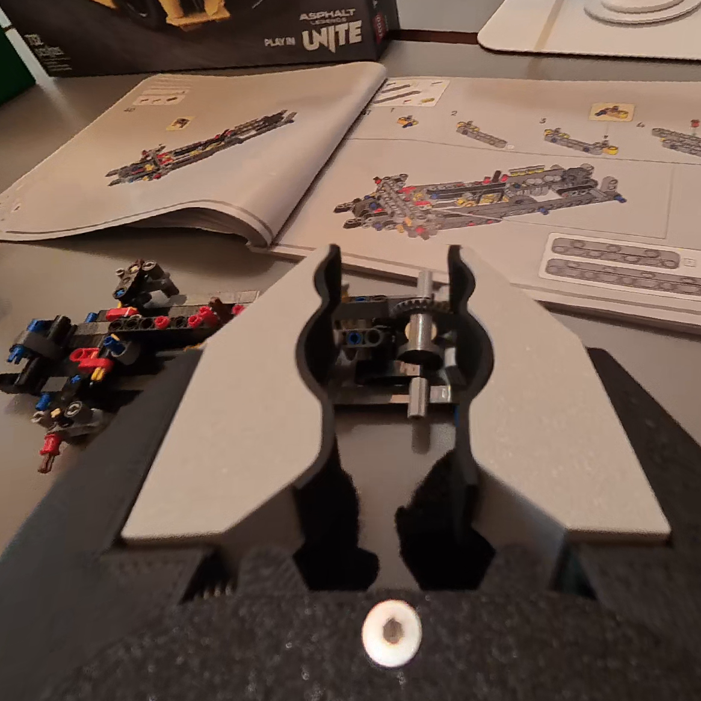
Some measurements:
**Question:** Please estimate how far the open instruction booklet at (449, 172) lies from the white stand at (648, 9). I need it in centimeters. Round it. Reply in plain English.
**Answer:** I'd say 22 cm.

**Question:** Determine whether the point at (569, 429) is positioned farther from the camera than the open instruction booklet at (449, 172). True or false?
**Answer:** False

**Question:** Given the white stand at (648, 9) and the point at (340, 587), return the one farther from the camera. Reply in plain English.
**Answer:** It's the white stand at (648, 9).

**Question:** Is the point at (186, 137) further back in the scene than the point at (257, 224)? True or false?
**Answer:** True

**Question:** Which has the lower depth value, the point at (168, 298) or the point at (534, 552)? Reply in plain English.
**Answer:** The point at (534, 552) is closer.

**Question:** If I'm looking through this camera, how far away is the point at (614, 103) (centimeters)? Round it. Reply in plain English.
**Answer:** 28 cm, roughly.

